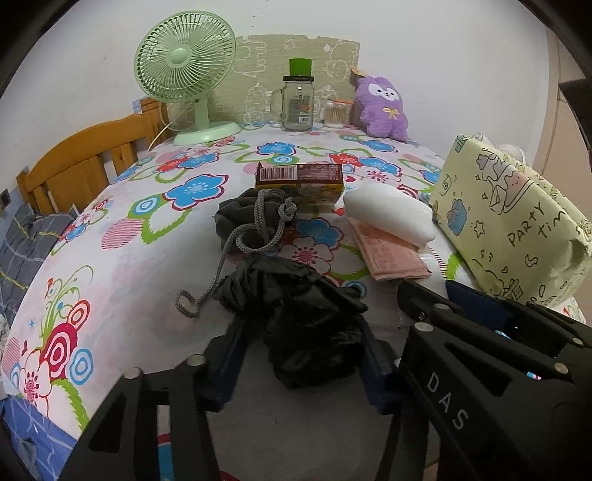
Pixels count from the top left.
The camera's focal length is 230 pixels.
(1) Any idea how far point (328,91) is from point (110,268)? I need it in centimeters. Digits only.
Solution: 66.7
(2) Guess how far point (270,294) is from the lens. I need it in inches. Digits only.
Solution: 3.8
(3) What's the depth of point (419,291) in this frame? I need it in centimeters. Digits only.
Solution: 11.2
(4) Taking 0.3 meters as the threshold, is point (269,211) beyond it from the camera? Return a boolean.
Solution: false
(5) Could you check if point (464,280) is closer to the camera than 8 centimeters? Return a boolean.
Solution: false
